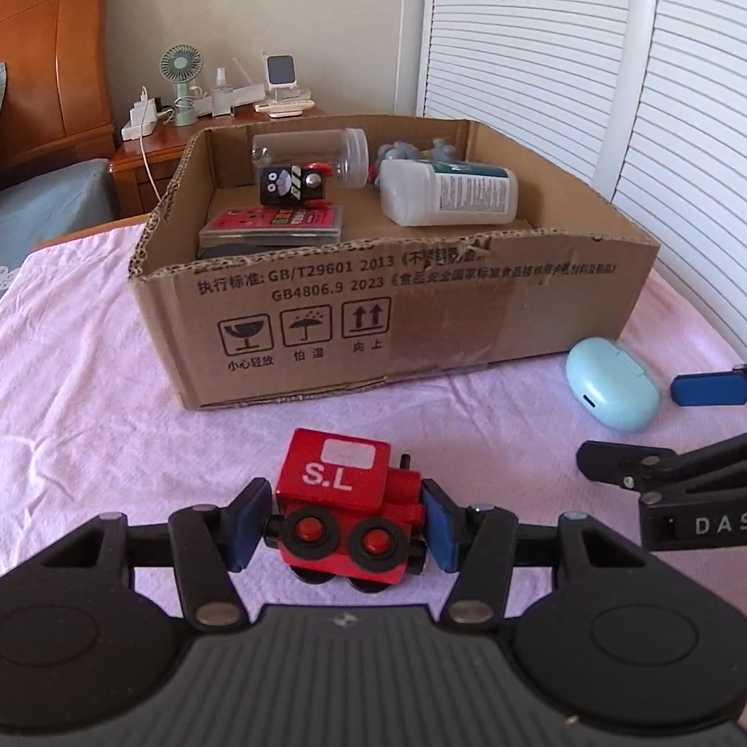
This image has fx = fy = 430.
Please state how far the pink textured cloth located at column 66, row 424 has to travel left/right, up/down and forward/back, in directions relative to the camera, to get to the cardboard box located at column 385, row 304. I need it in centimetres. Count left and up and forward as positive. -15.7, +5.1, -1.7
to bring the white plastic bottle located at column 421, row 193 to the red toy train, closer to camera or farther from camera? closer
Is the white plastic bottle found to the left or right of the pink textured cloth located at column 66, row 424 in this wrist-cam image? right
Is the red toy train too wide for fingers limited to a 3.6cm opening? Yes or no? Yes
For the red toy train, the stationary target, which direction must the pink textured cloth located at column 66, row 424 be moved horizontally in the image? right
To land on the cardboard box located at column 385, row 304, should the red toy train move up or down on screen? up
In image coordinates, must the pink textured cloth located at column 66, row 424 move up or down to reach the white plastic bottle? up
